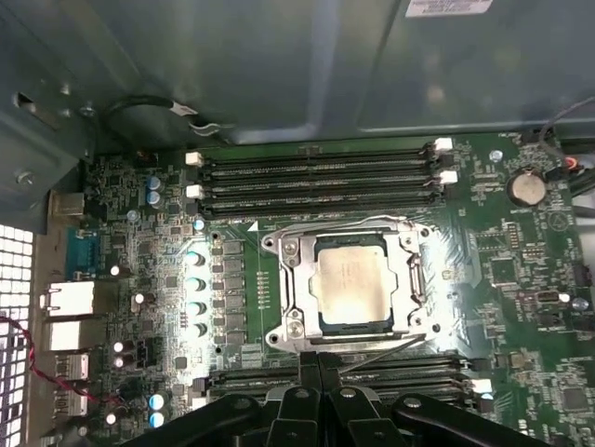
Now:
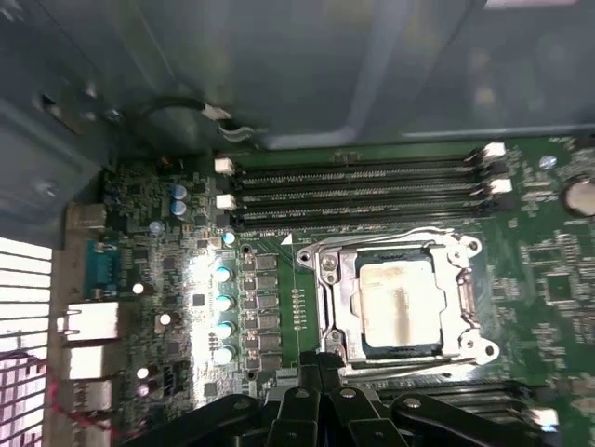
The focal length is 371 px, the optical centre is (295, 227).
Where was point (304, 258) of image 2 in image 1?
[269, 243]
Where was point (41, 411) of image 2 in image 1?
[22, 377]
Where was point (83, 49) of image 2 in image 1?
[55, 54]
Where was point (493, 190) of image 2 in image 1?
[441, 181]
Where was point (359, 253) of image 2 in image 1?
[318, 239]
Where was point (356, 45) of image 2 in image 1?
[300, 49]
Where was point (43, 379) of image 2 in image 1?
[24, 349]
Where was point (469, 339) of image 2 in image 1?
[417, 317]
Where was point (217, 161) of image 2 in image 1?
[187, 154]
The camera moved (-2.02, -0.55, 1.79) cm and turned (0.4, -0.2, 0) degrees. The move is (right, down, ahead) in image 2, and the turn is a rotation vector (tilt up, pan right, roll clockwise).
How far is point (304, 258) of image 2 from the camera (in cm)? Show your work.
Same point in image 1: (269, 243)
Lens distortion: small
Without the rotation = (269, 243) rotated by (-0.4, 0.2, 0) degrees = (270, 246)
Parallax in x = 270 - 304 = -34 px
Pixels from centre = 270 - 295 = -25 px
Depth = (focal length * move right - pixels from centre * move ahead) / parallax = (371 * (-2.02) - (-25) * 1.79) / (-34) = (-749.42 - (-44.75)) / (-34) = -704.67 / (-34) = 20.7 cm
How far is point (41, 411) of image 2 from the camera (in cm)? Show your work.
Same point in image 1: (22, 377)
Lens distortion: small
Without the rotation = (22, 377) rotated by (-0.4, 0.2, 0) degrees = (23, 380)
Parallax in y = 380 - 411 = -31 px
Pixels from centre = 380 - 227 = 153 px
Depth = (focal length * move down - pixels from centre * move ahead) / parallax = (371 * (-0.55) - 153 * 1.79) / (-31) = (-204.05 - 273.87) / (-31) = -477.92 / (-31) = 15.4 cm
